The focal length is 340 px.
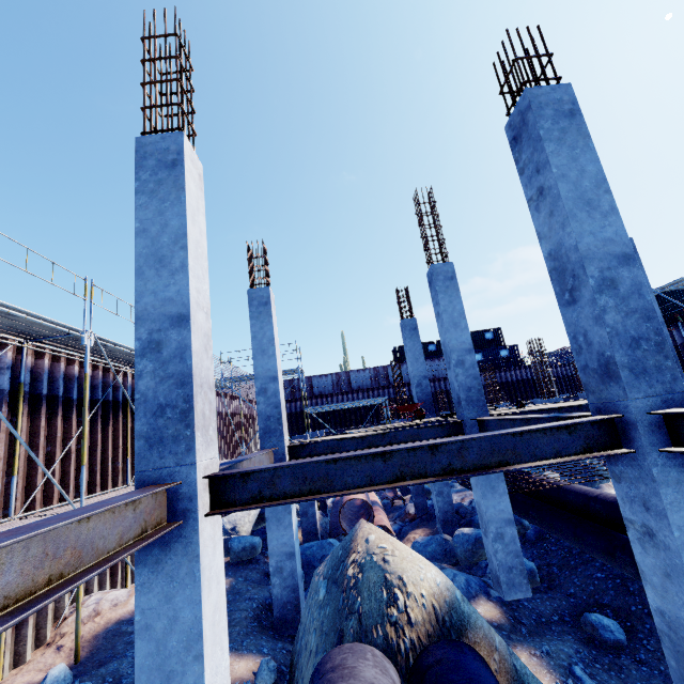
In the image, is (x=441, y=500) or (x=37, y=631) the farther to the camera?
(x=441, y=500)

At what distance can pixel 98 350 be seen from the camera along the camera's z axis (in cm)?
973

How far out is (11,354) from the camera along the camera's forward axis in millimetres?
7875

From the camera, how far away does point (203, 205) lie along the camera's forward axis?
15.4ft

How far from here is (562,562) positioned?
9.42 m

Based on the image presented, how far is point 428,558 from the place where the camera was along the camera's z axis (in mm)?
11672

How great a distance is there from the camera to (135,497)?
2.61 metres

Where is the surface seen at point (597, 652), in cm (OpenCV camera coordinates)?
(500, 607, 668)

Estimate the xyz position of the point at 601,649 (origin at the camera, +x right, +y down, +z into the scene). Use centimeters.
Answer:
(511, 606, 674)

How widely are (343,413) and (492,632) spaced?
28.9 meters

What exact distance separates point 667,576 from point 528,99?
5.53 meters

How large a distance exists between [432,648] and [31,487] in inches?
365

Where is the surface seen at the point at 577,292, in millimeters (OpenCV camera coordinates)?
(2744, -579, 3982)

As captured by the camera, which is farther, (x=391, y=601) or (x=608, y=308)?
(x=391, y=601)

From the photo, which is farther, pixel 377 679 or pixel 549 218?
pixel 549 218

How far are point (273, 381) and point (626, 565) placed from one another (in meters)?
8.11

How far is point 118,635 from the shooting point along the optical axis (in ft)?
23.9

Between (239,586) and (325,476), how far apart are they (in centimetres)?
797

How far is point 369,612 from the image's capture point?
4289 millimetres

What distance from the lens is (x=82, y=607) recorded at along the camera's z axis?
8344mm

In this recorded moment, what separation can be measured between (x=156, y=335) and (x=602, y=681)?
9.25 meters

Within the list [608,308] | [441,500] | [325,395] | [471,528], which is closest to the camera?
[608,308]

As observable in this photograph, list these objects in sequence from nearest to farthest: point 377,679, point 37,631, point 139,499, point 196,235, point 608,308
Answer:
point 139,499 → point 377,679 → point 608,308 → point 196,235 → point 37,631
